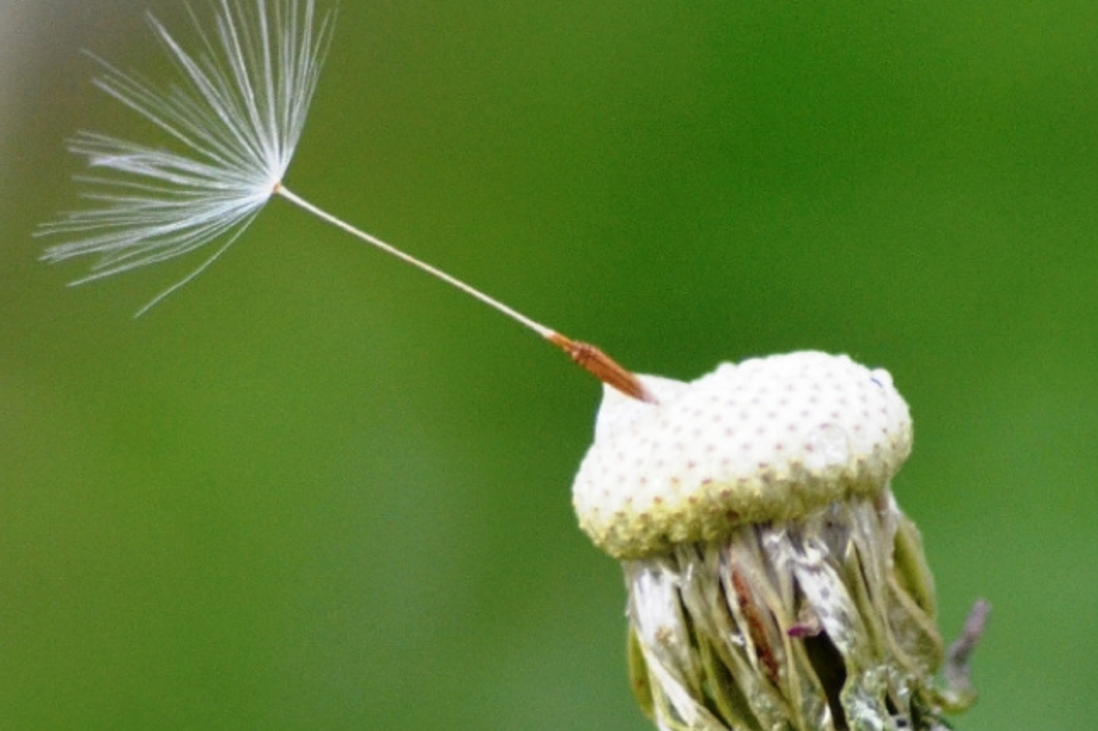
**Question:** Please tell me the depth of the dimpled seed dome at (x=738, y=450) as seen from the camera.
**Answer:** Approx. 6.8 centimetres

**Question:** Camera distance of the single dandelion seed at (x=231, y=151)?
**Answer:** Approx. 8.9 centimetres

